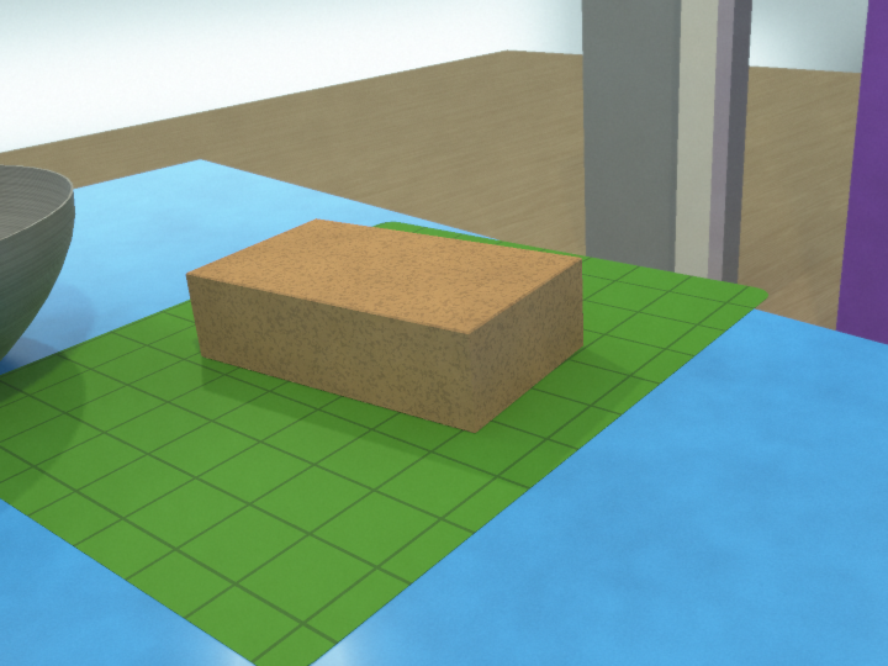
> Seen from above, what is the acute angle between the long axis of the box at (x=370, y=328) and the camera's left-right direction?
Approximately 35°
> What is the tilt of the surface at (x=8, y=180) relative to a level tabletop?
Approximately 82°
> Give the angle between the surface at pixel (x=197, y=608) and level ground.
Approximately 0°
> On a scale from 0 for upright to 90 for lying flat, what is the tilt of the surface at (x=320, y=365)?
Approximately 0°
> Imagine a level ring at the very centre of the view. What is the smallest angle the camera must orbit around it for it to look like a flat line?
Approximately 24°
